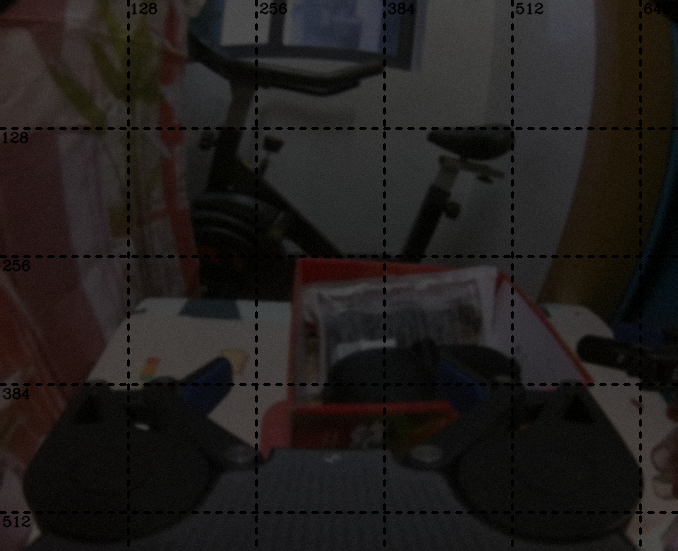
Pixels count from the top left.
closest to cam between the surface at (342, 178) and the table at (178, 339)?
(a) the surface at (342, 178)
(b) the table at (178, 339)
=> b
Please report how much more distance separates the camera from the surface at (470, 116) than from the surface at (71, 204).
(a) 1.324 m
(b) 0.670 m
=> b
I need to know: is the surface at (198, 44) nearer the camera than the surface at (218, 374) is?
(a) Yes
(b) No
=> b
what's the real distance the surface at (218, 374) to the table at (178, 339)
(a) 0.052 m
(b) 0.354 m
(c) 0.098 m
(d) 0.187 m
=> b
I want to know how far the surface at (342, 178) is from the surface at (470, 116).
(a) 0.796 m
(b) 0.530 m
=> b
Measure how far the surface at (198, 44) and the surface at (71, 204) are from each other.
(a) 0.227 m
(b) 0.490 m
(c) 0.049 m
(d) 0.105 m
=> b
